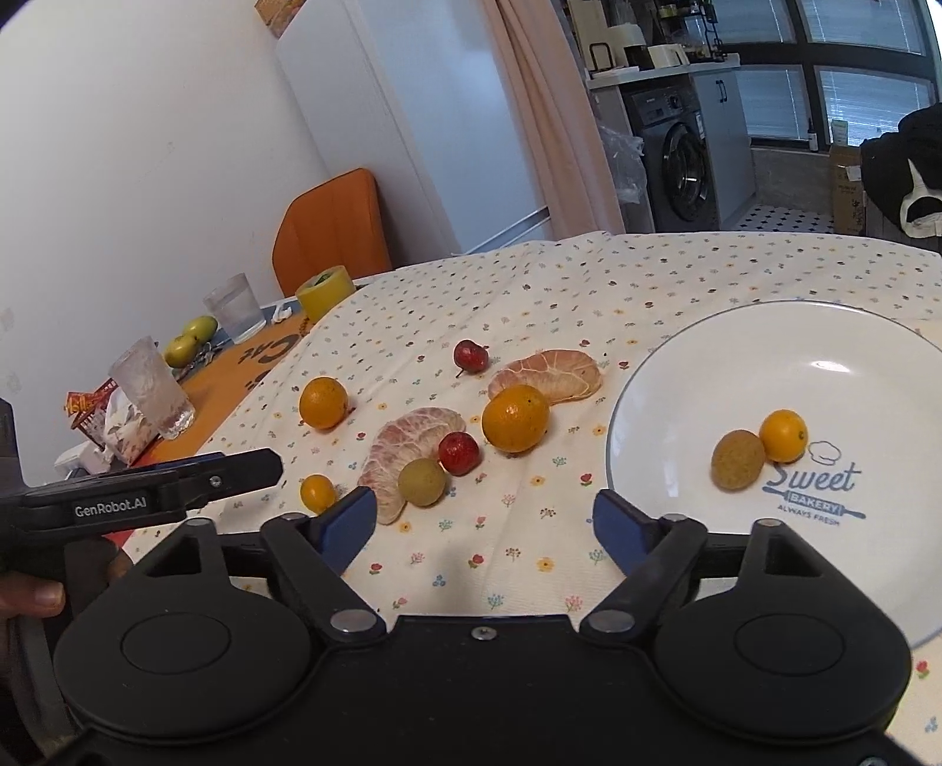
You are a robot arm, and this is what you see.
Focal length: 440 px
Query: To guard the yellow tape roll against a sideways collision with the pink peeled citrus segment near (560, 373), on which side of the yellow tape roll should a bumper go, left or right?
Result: right
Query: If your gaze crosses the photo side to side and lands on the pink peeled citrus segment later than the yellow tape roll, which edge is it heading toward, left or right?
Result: right
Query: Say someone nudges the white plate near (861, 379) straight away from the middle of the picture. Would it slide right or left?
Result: right
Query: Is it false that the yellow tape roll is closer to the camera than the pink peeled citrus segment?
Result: yes
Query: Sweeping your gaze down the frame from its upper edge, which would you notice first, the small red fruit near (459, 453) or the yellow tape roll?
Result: the yellow tape roll
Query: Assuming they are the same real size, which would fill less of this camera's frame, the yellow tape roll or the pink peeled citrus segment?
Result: the yellow tape roll
